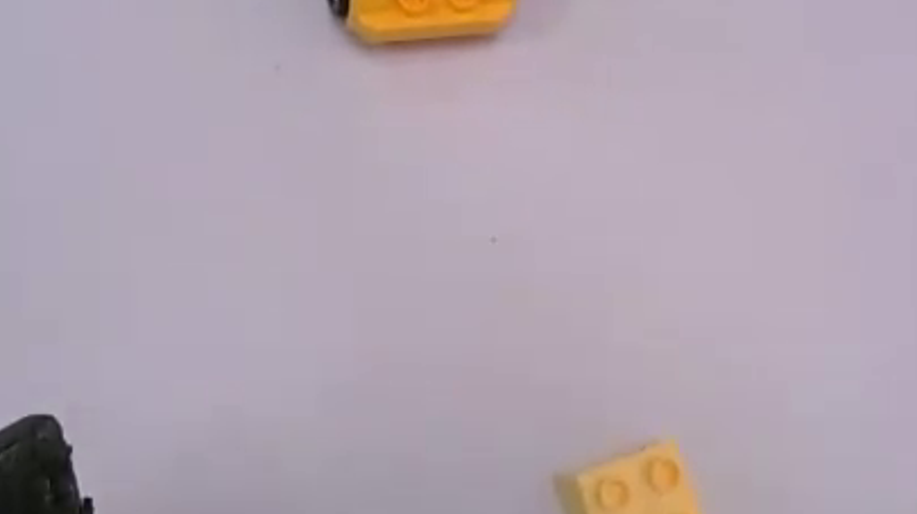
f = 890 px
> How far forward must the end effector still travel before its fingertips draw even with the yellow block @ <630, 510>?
9.9 cm in the pointing direction.
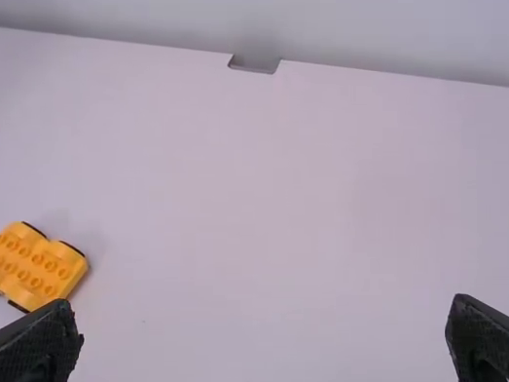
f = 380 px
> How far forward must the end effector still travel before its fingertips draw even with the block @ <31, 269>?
18.0 cm in the pointing direction.
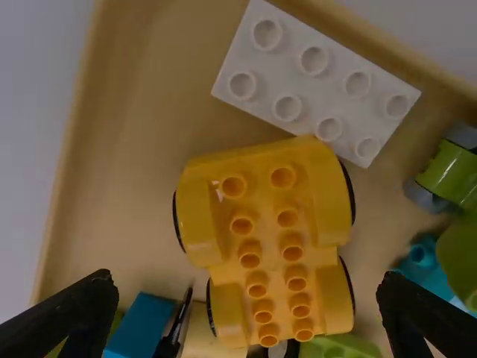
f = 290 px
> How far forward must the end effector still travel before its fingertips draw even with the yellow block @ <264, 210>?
1.8 cm in the pointing direction.
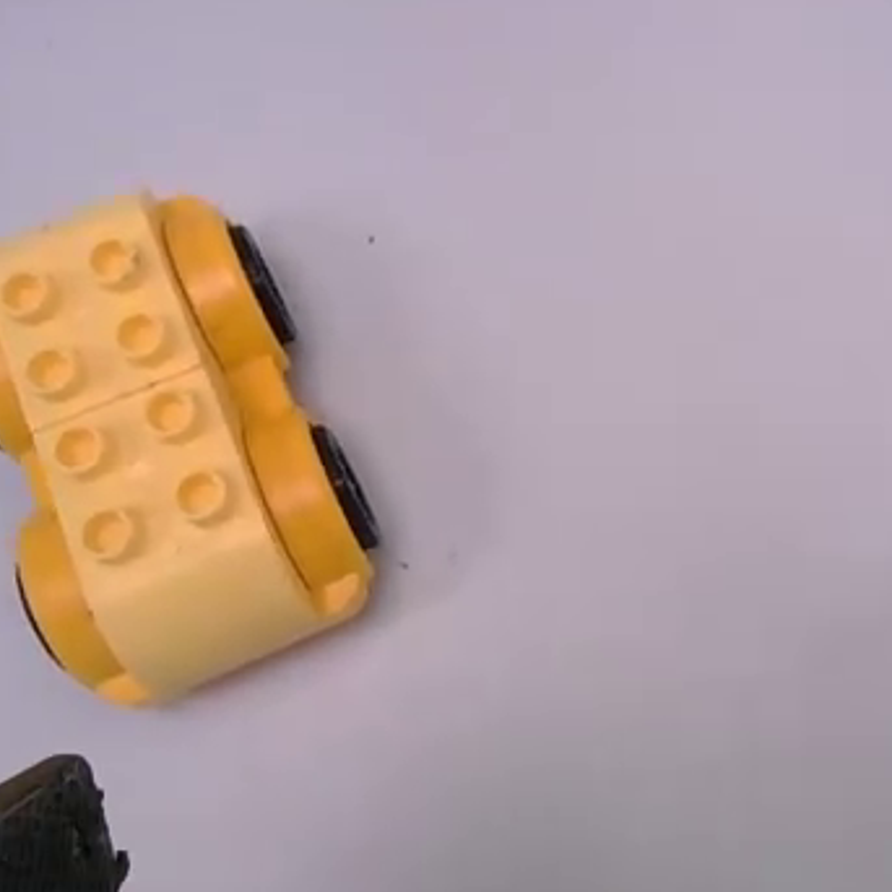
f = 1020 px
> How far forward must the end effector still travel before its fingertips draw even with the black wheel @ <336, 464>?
9.6 cm in the pointing direction.
